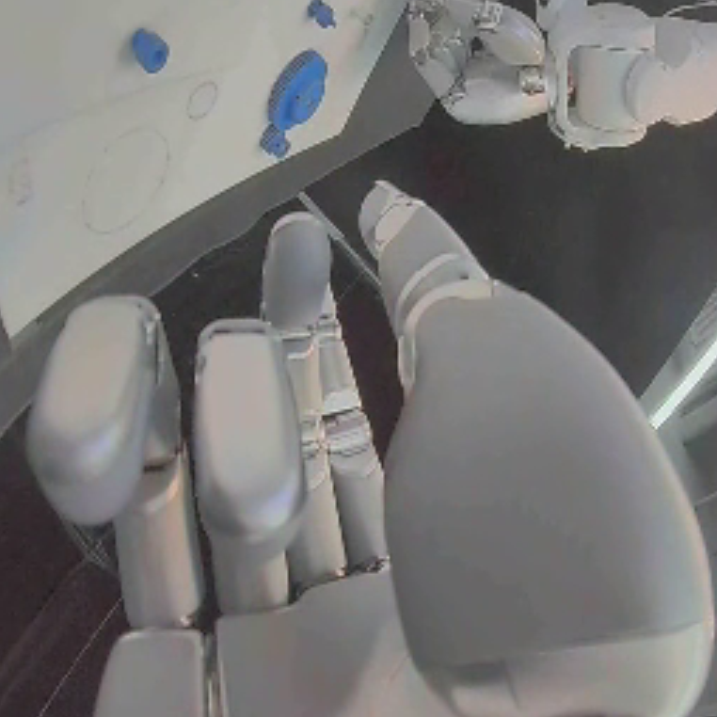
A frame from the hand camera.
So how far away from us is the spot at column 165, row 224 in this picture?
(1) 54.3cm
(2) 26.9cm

2

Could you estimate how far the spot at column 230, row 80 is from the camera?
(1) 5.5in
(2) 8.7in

2

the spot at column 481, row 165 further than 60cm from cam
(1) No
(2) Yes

2

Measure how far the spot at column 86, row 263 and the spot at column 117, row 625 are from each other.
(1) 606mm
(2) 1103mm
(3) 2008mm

1

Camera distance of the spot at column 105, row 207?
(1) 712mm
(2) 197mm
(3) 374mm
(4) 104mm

2

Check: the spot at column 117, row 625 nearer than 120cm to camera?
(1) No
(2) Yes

2

